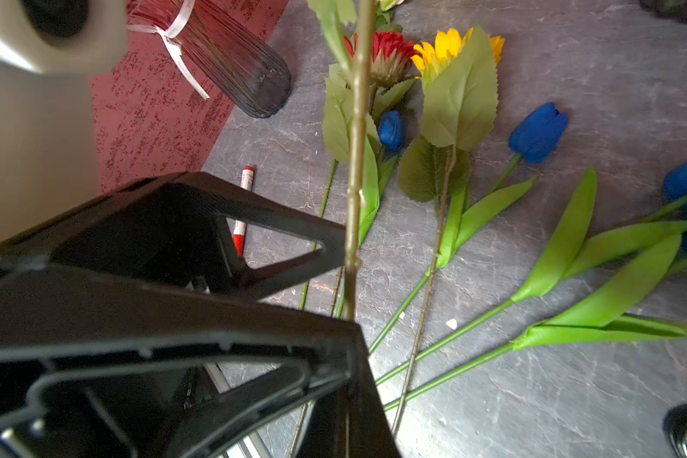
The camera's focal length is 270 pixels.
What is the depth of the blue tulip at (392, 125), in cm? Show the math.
True size ≈ 4.1 cm
Edge pixels: (386, 147), (397, 111)
Size in pixels = √((397 - 386)² + (147 - 111)²) = 38 px
Depth = focal length × true size / size in pixels = 270 × 4.1 / 38 = 29.1 cm
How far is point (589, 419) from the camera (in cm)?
19.0
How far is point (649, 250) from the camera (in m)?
0.175
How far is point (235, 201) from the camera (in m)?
0.111
